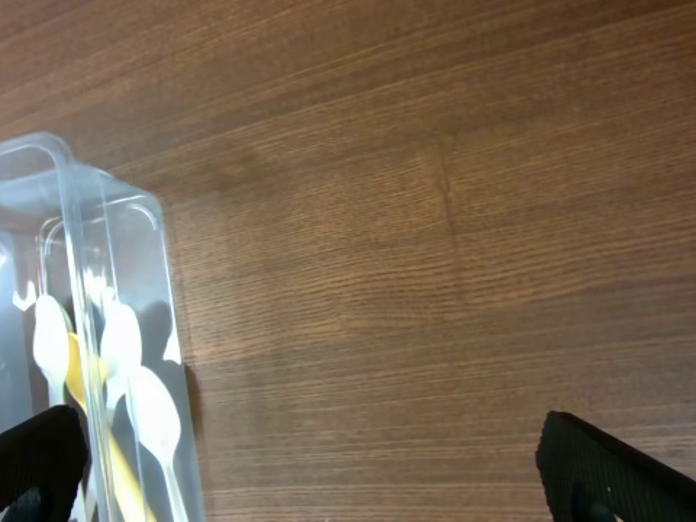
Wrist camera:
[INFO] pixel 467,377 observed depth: 28 centimeters
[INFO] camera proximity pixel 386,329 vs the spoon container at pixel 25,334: pixel 386,329
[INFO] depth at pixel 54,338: 33 centimeters
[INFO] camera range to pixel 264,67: 31 centimeters
